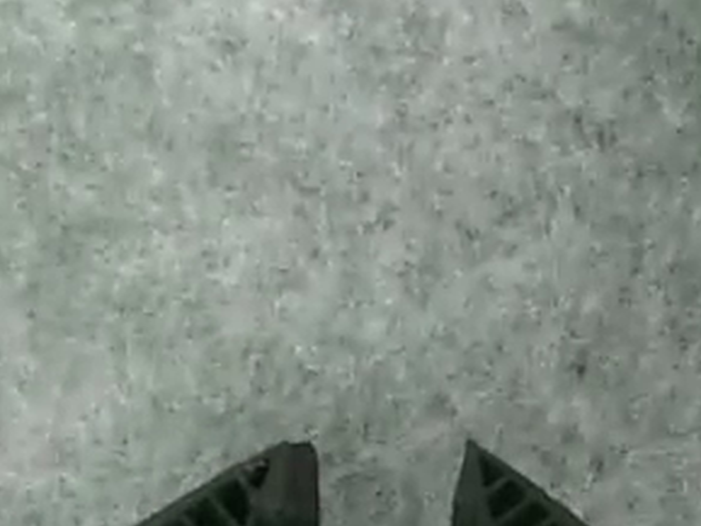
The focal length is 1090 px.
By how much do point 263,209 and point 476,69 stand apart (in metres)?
0.034

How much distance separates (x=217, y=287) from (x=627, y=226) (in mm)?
56

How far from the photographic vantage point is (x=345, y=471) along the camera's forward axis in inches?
5.32

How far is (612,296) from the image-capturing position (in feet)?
0.477

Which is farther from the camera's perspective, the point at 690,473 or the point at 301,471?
the point at 690,473

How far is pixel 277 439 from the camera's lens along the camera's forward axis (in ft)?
0.440

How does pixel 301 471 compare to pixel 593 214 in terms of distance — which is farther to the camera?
pixel 593 214

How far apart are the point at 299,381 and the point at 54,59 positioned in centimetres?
4.9

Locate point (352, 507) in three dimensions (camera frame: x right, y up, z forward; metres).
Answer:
(0.000, -0.030, 0.135)

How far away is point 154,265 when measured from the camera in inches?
5.28

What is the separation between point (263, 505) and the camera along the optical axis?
0.115 m

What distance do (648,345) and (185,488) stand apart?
64mm

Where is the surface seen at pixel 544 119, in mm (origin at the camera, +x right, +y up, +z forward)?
(26, 19, 146)

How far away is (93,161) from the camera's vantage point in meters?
0.135

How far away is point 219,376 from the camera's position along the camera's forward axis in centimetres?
13.4

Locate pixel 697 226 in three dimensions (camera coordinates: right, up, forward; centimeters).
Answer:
(4.7, 0.5, 14.8)

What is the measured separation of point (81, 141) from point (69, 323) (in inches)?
0.87

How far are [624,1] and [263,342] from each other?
0.068 meters

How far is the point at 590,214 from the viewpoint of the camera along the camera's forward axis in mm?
146

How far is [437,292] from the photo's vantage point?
0.461 ft
